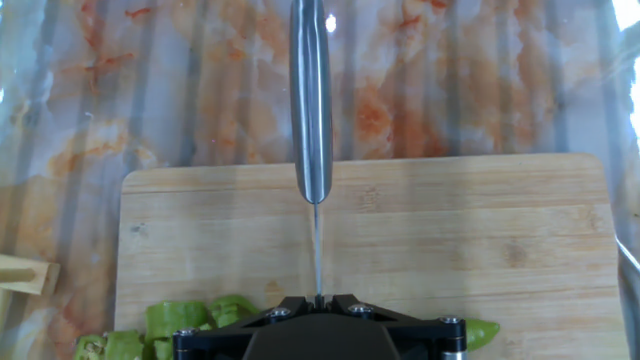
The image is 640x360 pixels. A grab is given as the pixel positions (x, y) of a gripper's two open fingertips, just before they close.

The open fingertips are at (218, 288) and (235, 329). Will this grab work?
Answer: Yes

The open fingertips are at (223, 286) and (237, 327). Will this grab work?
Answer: Yes

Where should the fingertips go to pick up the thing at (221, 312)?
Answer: [[223, 279], [231, 337]]

